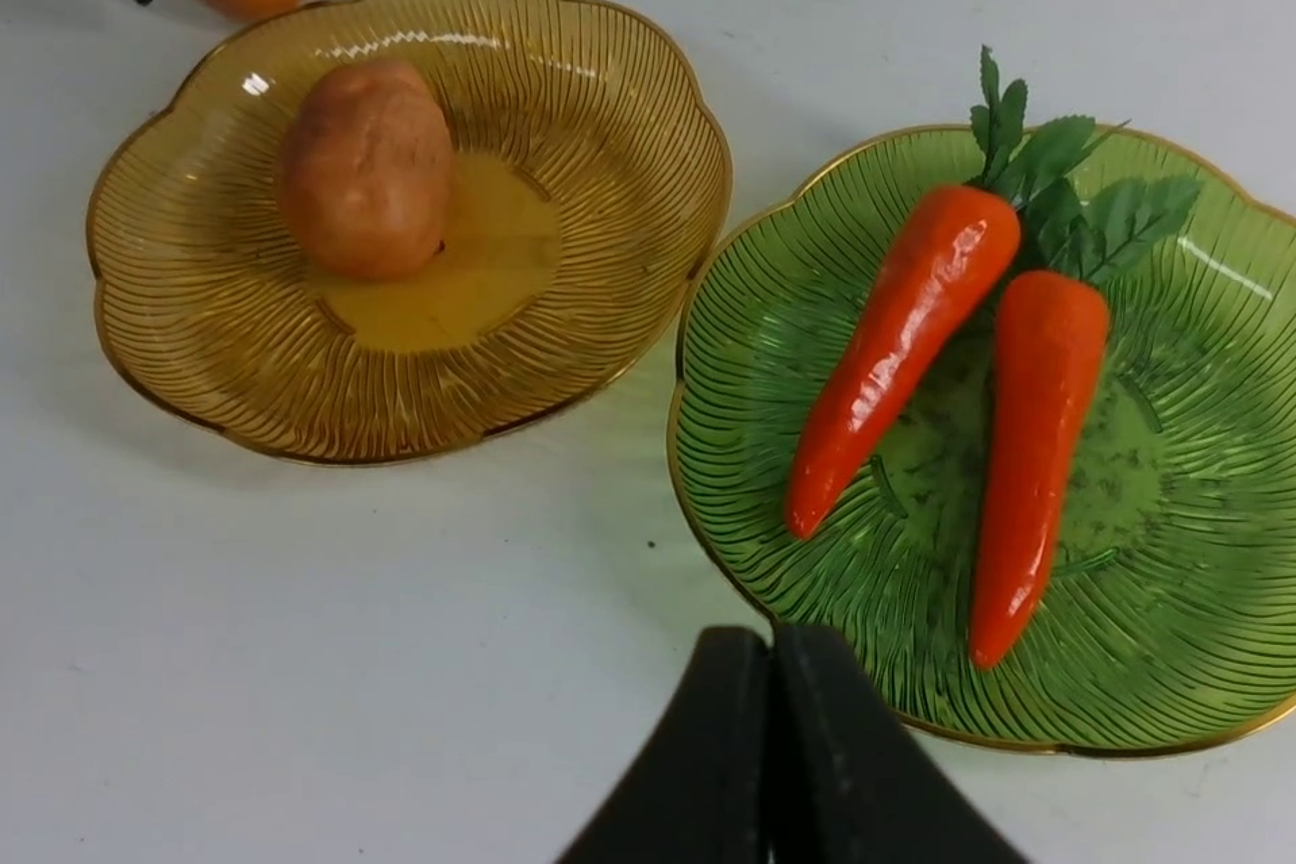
The real-world width of the amber plate at column 339, row 372 is close to 25.6 centimeters.
The real-world width of the potato at column 369, row 156 is close to 6.6 centimeters.
